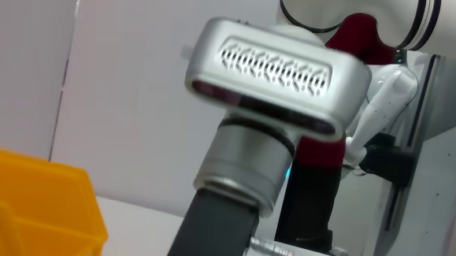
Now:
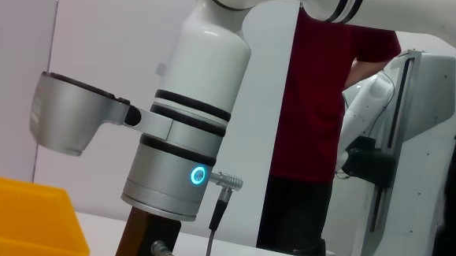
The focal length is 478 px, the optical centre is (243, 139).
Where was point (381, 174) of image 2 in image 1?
[399, 172]
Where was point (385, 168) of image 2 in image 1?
[404, 166]
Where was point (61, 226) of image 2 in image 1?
[79, 208]
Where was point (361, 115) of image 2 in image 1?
[382, 111]
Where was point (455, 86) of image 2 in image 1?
out of view
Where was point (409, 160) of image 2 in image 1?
[429, 159]
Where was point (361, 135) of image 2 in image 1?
[381, 132]
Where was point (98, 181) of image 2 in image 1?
[116, 164]
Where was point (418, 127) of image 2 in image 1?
[440, 126]
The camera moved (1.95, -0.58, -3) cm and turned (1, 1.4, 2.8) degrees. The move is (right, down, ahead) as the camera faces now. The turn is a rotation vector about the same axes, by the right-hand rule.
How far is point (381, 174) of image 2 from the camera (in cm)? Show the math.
Same point in image 1: (399, 172)
Lens distortion: small
Corrected for the turn = (399, 172) rotated by (-1, -1.4, -2.8) degrees = (388, 173)
Parallax in x = 388 - 381 = 7 px, too small to triangulate
Depth by eye ≈ 196.8 cm
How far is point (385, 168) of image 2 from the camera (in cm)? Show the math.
Same point in image 1: (404, 166)
Lens distortion: small
Corrected for the turn = (404, 166) rotated by (-1, -1.4, -2.8) degrees = (393, 167)
Parallax in x = 393 - 385 = 8 px, too small to triangulate
Depth by eye ≈ 196.6 cm
